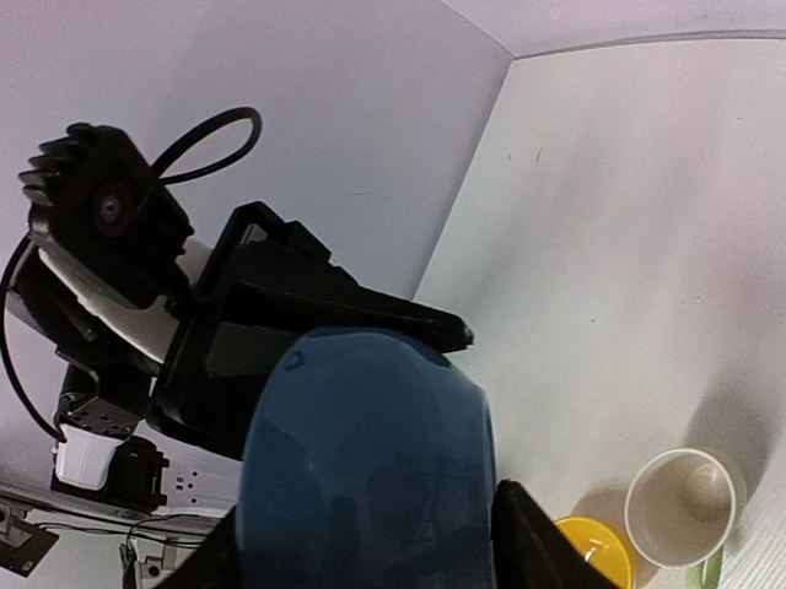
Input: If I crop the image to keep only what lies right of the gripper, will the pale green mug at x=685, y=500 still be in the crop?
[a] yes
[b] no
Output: a
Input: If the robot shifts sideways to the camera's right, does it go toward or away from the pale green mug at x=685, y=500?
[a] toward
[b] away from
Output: a
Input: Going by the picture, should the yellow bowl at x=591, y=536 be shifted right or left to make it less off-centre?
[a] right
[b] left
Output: b
